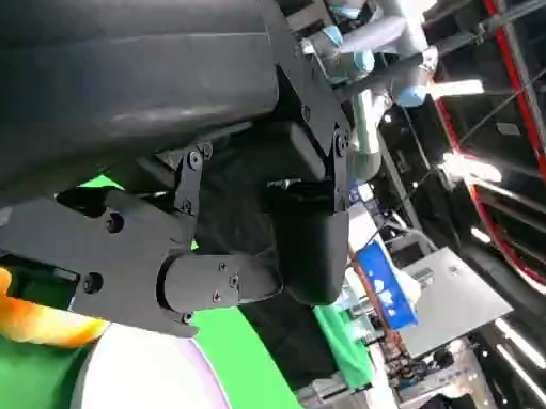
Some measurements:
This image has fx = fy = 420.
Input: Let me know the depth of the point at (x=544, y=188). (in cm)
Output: Approximately 501.5 cm
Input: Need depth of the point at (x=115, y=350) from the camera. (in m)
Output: Approximately 0.304 m
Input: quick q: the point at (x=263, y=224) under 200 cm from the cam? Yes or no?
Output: Yes
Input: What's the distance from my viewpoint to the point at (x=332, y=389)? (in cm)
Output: Approximately 103.2 cm
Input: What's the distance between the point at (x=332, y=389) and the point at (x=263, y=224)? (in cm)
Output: Approximately 46.2 cm
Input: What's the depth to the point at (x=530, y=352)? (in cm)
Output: Approximately 510.4 cm
